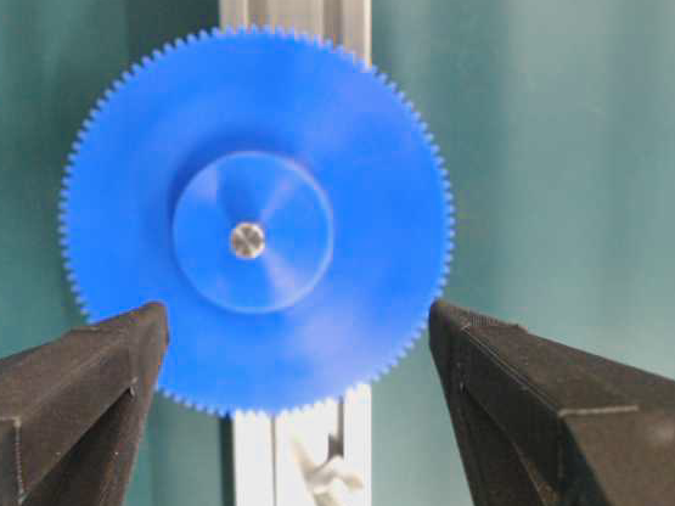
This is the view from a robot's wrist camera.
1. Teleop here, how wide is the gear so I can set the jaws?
15.4 cm
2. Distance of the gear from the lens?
29.9 cm
